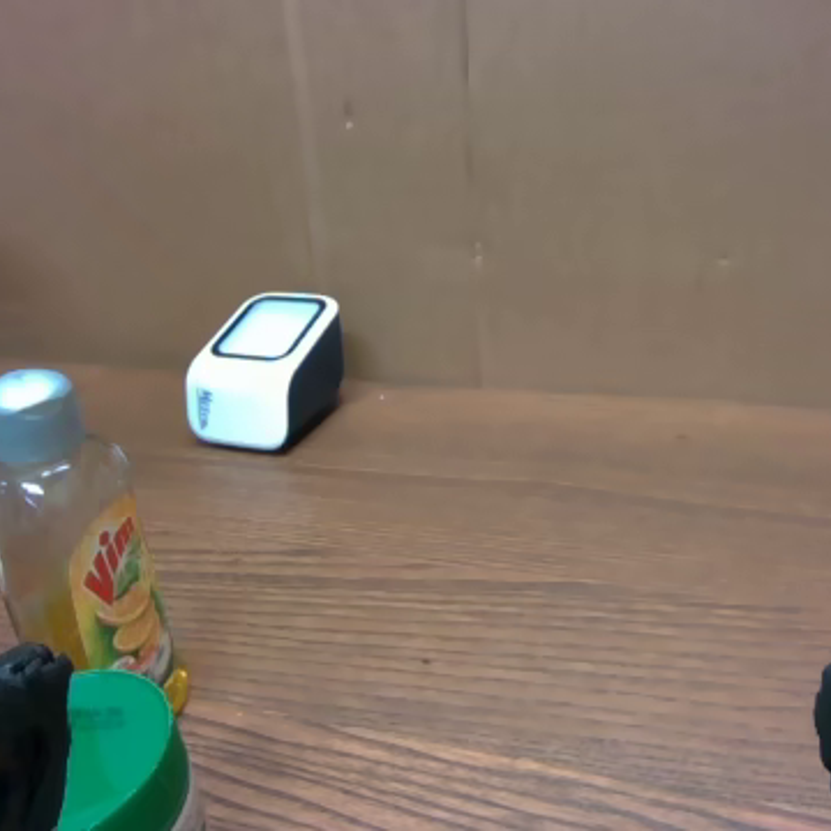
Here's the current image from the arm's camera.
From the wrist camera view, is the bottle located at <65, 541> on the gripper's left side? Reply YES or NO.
YES.
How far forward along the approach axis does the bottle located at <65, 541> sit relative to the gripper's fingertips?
157 millimeters more.
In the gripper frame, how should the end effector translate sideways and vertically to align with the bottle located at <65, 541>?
It's 147 millimeters left and 86 millimeters down in the gripper's frame.
